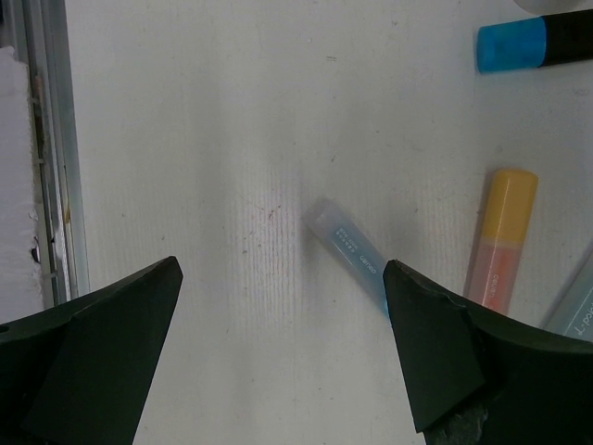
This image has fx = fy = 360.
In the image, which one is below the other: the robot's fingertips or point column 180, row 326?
point column 180, row 326
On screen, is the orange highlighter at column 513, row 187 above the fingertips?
yes
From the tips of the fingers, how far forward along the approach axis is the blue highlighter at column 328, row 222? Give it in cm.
7.3 centimeters
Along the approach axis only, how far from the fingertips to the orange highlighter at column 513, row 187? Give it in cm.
6.8 centimeters
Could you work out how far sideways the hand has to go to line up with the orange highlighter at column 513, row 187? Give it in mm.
131 millimeters to the right
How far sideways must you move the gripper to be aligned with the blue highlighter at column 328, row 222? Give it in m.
0.027 meters to the right
